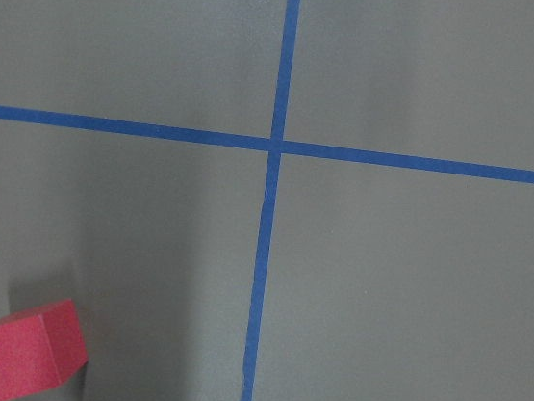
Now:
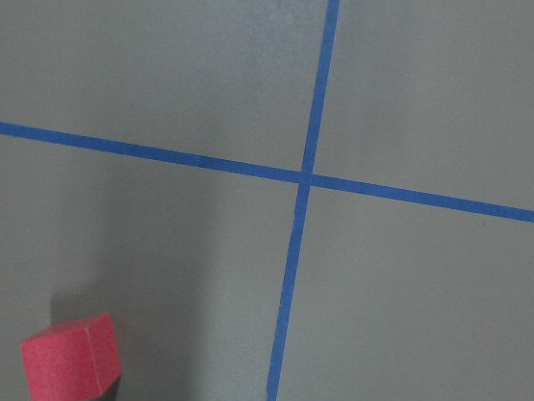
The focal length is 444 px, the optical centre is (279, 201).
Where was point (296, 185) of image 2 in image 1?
[266, 153]
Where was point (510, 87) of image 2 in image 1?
[495, 36]
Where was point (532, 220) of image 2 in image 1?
[521, 180]
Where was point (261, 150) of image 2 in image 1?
[225, 117]
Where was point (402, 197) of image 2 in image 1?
[381, 161]
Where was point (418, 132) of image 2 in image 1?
[395, 90]
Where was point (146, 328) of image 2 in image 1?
[112, 312]
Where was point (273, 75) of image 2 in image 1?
[235, 34]
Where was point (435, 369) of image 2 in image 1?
[421, 342]
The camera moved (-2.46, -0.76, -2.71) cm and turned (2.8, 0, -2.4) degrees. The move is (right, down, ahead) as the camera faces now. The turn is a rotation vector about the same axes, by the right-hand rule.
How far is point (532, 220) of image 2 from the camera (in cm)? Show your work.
In image 1: (521, 180)
Lens distortion: small
Corrected for the turn = (521, 180) rotated by (-2.8, 0, 2.4) degrees = (521, 212)
Shift in x = 521 - 532 = -11 px
Pixels from centre = 521 - 279 = 242 px
Depth = (focal length × move right - pixels from centre × move ahead) / shift = (444 × (-2.46) - 242 × (-2.71)) / (-11) = (-1092.24 - (-655.82)) / (-11) = -436.42 / (-11) = 39.7 cm
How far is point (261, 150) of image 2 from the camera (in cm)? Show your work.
In image 1: (225, 117)
Lens distortion: small
Corrected for the turn = (225, 117) rotated by (-2.8, 0, 2.4) degrees = (229, 137)
Shift in x = 229 - 261 = -32 px
Pixels from centre = 229 - 279 = -50 px
Depth = (focal length × move right - pixels from centre × move ahead) / shift = (444 × (-2.46) - (-50) × (-2.71)) / (-32) = (-1092.24 - 135.5) / (-32) = -1227.74 / (-32) = 38.4 cm
